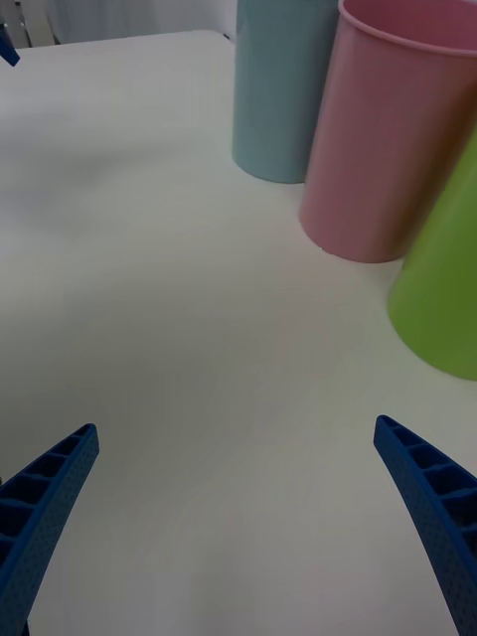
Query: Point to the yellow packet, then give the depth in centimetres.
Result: no yellow packet visible
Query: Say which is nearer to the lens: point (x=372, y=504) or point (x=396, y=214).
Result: point (x=372, y=504)
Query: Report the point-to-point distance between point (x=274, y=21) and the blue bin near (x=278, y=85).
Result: 6.3 cm
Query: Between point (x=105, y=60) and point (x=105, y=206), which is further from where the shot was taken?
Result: point (x=105, y=60)
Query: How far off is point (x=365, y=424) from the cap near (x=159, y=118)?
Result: not in the image
